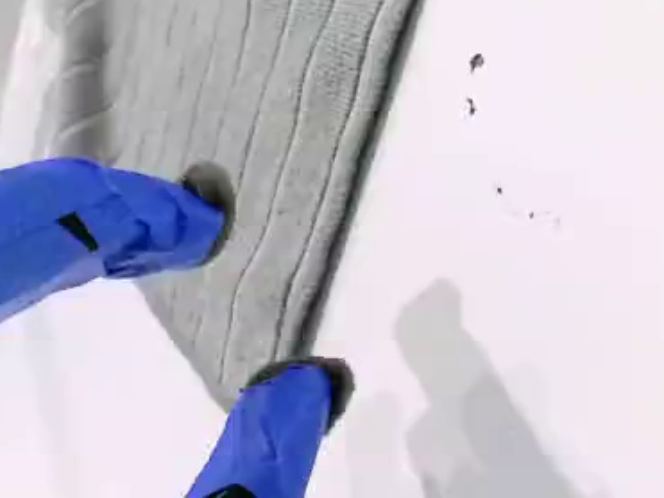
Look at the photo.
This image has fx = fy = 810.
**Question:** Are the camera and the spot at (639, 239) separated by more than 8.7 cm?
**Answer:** yes

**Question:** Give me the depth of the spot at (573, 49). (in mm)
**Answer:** 125 mm

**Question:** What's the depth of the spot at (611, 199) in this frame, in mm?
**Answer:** 117 mm

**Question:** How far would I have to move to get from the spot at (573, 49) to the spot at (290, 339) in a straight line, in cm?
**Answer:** 9.2 cm

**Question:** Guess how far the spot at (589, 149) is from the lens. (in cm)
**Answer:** 12.1 cm

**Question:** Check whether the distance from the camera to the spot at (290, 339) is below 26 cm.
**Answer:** yes

